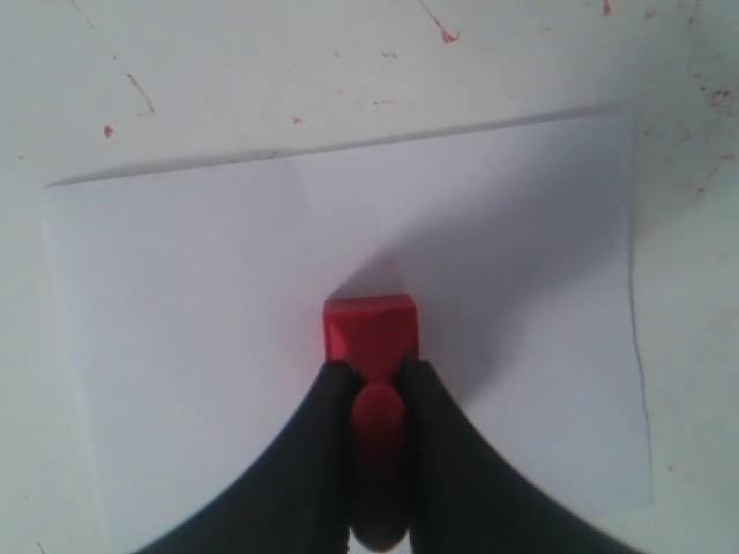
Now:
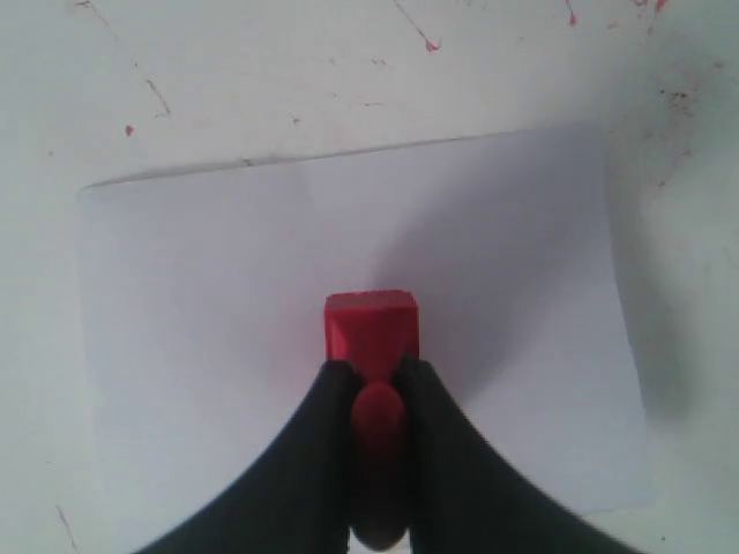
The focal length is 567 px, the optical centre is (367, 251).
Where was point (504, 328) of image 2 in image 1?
[537, 337]
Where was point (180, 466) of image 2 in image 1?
[140, 507]
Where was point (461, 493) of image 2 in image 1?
on the gripper
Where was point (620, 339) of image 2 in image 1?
[677, 350]
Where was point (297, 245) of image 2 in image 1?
[281, 236]
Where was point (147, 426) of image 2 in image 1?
[97, 460]
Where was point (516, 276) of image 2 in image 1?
[554, 274]
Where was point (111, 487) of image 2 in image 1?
[56, 532]
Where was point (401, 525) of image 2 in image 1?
on the gripper
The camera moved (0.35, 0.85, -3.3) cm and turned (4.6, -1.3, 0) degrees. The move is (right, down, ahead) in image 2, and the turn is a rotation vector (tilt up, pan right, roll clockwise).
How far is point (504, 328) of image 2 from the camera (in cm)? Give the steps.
Match in image 1: (537, 337)
Lens distortion: small
Corrected for the turn = (537, 337) rotated by (-4.6, 1.3, 0) degrees = (554, 385)
Parallax in y = 385 − 328 = 57 px
Pixels from centre = 385 − 251 = 134 px
Depth = (focal length × move down − pixels from centre × move ahead) / parallax = (567 × 0.85 − 134 × (-3.3)) / 57 = (481.95 − (-442.2)) / 57 = 924.15 / 57 = 16.2 cm
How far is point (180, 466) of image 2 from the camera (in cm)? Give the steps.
Match in image 1: (140, 507)
Lens distortion: small
Corrected for the turn = (140, 507) rotated by (-4.6, 1.3, 0) degrees = (146, 561)
Parallax in y = 561 − 466 = 95 px
Pixels from centre = 561 − 251 = 310 px
Depth = (focal length × move down − pixels from centre × move ahead) / parallax = (567 × 0.85 − 310 × (-3.3)) / 95 = (481.95 − (-1023)) / 95 = 1504.95 / 95 = 15.8 cm
